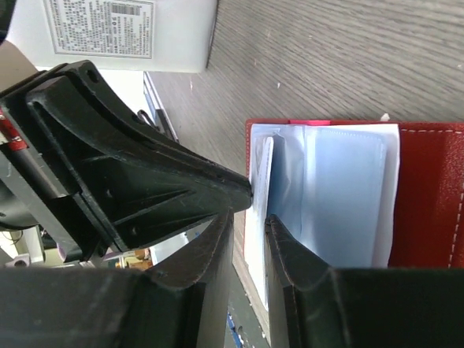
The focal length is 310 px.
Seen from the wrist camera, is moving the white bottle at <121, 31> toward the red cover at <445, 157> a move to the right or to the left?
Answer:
right
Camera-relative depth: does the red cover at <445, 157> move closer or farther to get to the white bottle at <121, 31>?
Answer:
farther
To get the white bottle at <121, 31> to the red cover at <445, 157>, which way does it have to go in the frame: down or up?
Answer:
down
